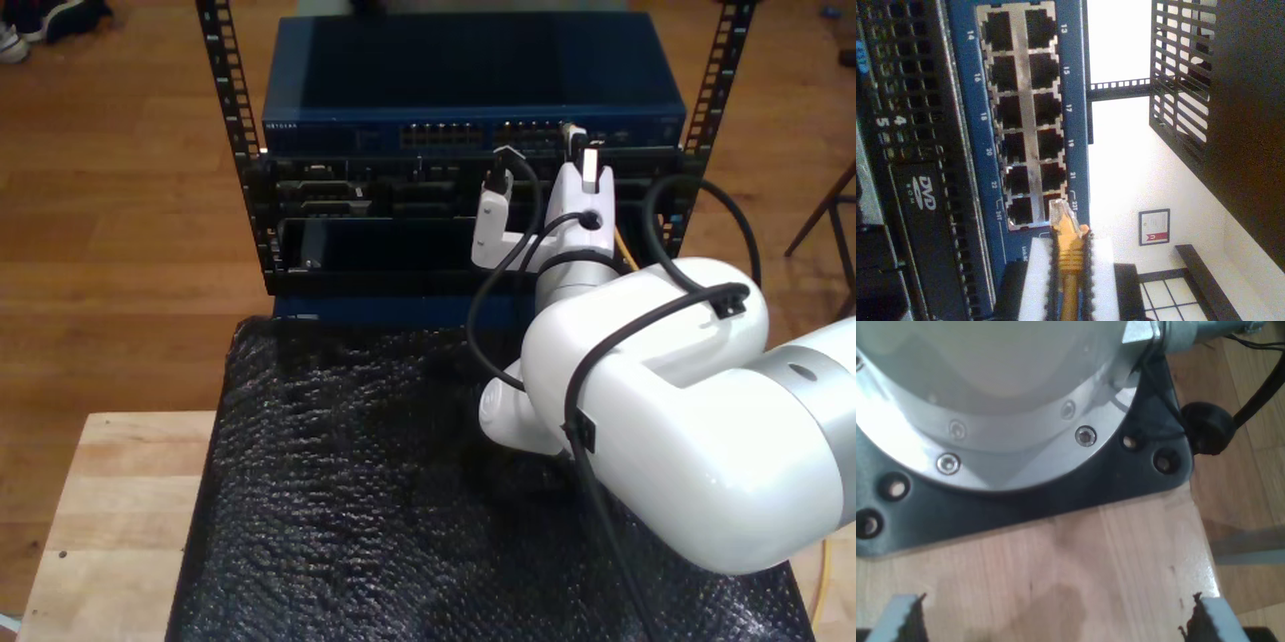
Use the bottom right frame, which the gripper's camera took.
How far away from the viewer does the black base plate at (1144, 464) sit (inches)?
7.6

How far back from the lens is the point at (1046, 361) (inches)?
4.6

Depth of the point at (1081, 379) from the viewer (inches)?
5.6

What distance is there between the black base plate at (1144, 464) and the point at (1272, 421) (inches)?
41.0

